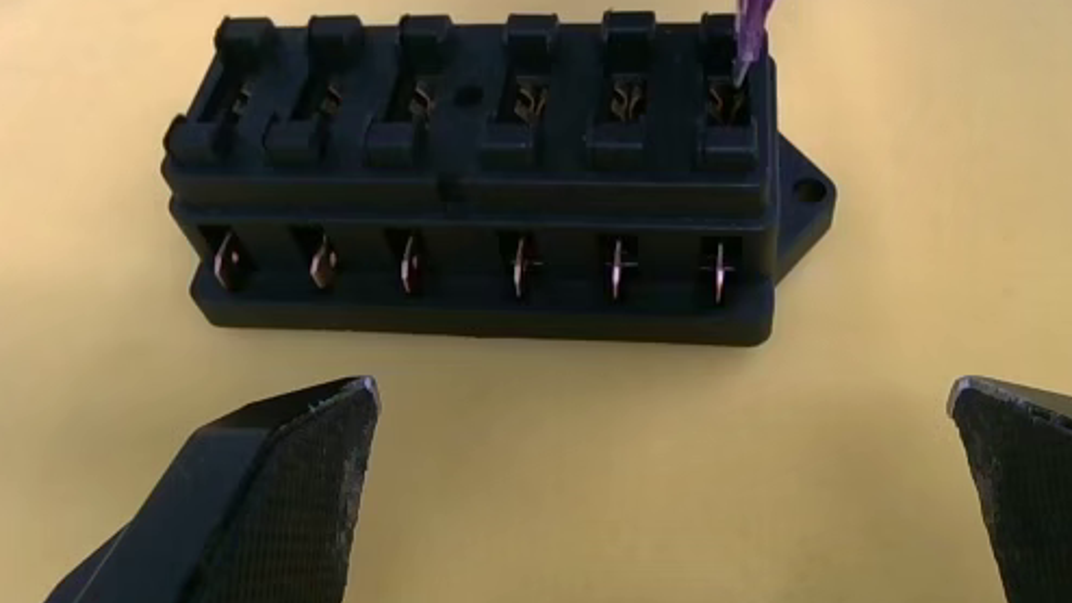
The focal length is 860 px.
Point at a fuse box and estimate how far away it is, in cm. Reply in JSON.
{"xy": [480, 187], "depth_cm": 12.2}
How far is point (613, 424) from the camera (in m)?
0.130
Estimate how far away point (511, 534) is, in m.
0.120
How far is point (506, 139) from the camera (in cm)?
11.9
